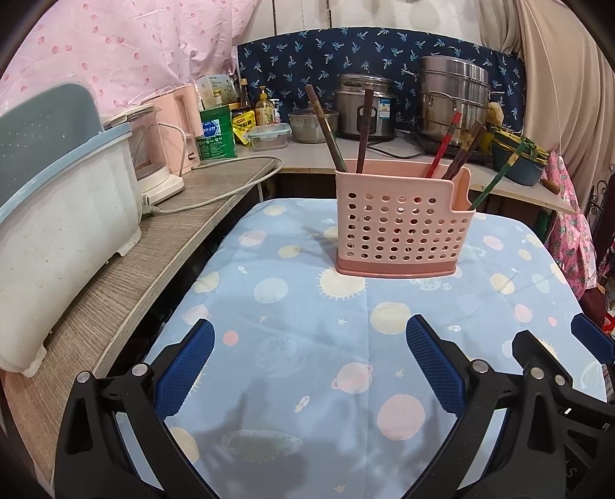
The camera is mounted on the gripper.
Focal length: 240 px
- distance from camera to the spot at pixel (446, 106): 22 in
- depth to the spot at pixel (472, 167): 24 in
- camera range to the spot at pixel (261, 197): 25 in
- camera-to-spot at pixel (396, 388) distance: 8 in
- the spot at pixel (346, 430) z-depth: 7 in
